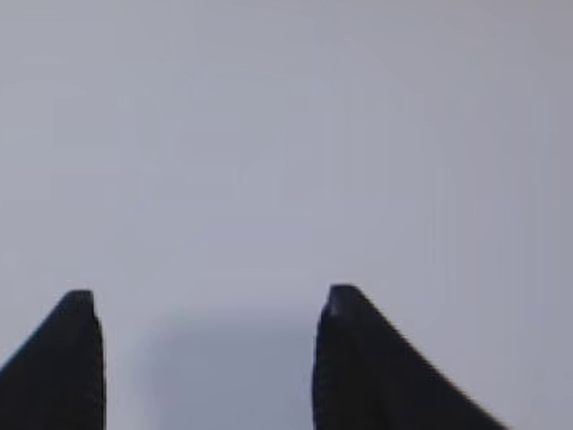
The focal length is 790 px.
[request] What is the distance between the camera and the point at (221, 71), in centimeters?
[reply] Somewhere near 38.5 centimeters.
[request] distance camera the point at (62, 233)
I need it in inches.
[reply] 13.4 inches from the camera.
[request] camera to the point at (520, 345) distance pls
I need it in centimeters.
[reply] Roughly 34.0 centimeters.
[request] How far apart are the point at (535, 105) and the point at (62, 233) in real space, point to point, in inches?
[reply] It comes to 9.1 inches.
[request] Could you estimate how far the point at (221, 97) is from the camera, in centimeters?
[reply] Approximately 37.9 centimeters.
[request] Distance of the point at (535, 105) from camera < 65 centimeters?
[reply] Yes
